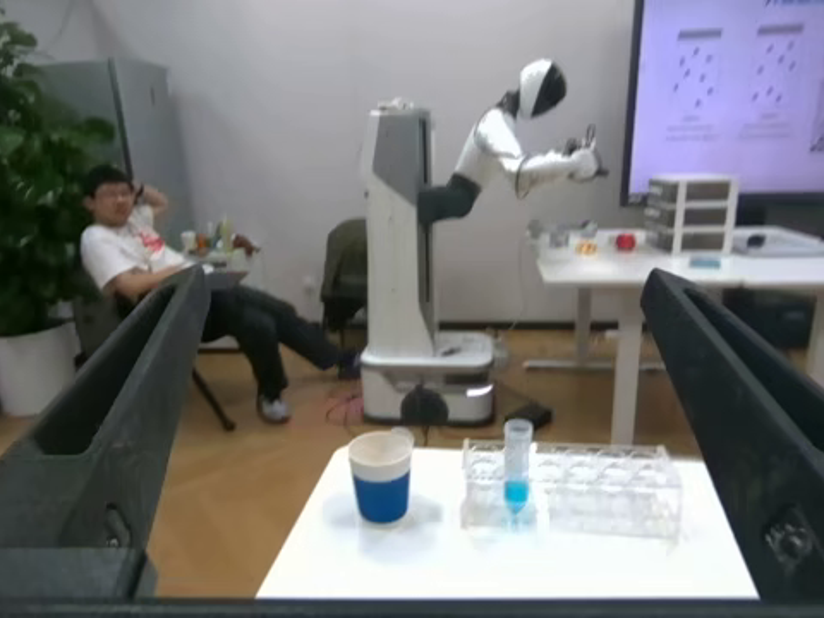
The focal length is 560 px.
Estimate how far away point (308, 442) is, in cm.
232.0
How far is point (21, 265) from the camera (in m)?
2.458
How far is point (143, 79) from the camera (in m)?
3.166
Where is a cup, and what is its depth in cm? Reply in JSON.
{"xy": [381, 448], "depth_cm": 66.9}
